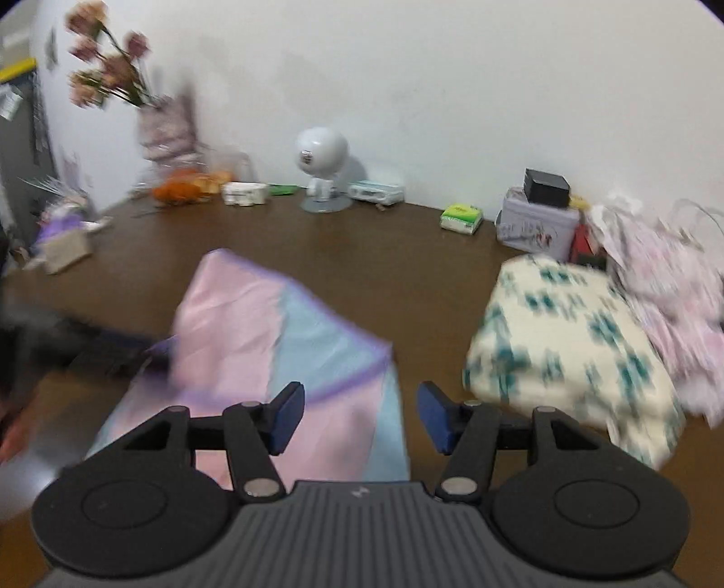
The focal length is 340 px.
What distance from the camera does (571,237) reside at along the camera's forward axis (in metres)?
0.359

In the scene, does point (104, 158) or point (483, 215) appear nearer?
point (483, 215)

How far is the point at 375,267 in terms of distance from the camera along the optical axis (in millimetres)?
382

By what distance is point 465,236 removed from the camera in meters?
0.436

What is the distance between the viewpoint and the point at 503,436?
82 millimetres

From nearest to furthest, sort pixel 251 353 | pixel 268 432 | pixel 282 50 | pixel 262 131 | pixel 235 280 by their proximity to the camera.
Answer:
1. pixel 268 432
2. pixel 251 353
3. pixel 235 280
4. pixel 282 50
5. pixel 262 131

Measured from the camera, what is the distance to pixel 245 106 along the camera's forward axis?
590mm

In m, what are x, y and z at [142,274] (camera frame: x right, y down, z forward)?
(-0.315, -0.050, 0.404)

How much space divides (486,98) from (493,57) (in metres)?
0.064

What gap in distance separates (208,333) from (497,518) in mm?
297

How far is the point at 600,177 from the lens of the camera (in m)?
0.347

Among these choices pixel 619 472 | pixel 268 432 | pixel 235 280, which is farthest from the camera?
pixel 235 280

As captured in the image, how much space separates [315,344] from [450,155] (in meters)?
0.359

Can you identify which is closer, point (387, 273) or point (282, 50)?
point (387, 273)

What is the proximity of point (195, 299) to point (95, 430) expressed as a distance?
170 mm

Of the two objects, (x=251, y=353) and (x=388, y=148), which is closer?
(x=251, y=353)

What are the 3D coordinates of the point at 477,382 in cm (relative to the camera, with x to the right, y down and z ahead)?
(8.1, 5.3, 22.7)

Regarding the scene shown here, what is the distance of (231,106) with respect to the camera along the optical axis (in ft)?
1.988

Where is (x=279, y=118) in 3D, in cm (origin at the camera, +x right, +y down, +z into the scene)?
(-16.6, -37.4, 57.0)

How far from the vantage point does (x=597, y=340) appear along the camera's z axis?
18.9 centimetres

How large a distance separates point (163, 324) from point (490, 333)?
318 millimetres

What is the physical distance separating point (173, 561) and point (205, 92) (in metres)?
0.874

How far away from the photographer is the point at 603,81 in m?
0.269
